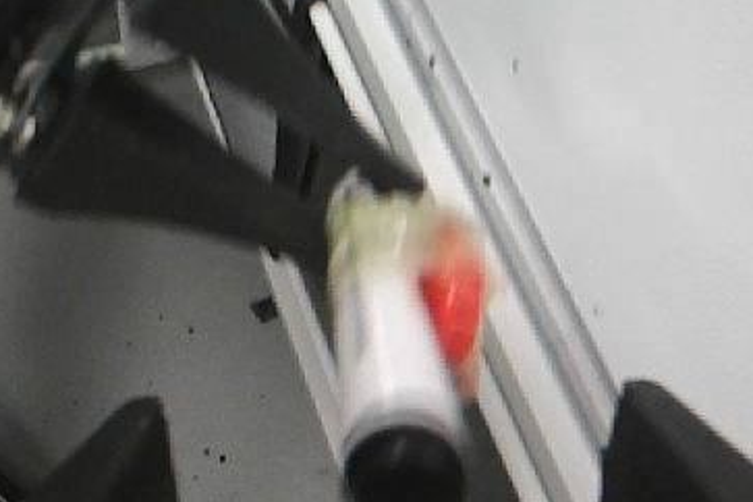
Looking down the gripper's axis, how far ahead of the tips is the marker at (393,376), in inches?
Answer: ~0.3 in
